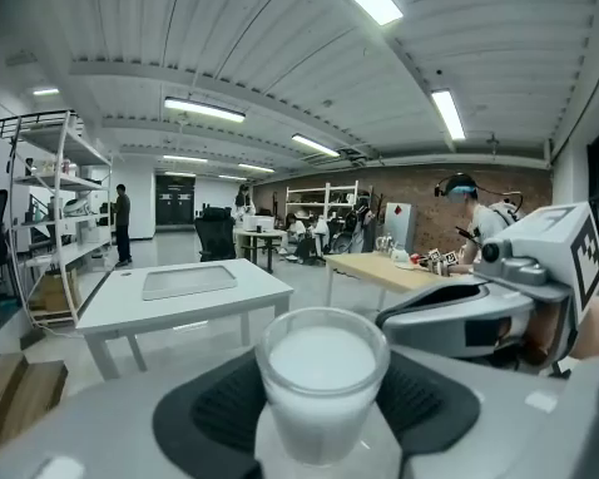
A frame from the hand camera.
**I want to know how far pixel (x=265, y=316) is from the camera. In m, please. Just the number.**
1.608

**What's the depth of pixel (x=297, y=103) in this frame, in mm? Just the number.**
2375

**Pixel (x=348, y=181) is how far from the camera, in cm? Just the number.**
439.3

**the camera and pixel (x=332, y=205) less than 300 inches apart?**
Yes.

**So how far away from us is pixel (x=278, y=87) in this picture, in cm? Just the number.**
202.0

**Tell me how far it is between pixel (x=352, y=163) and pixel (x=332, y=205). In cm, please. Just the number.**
104.6

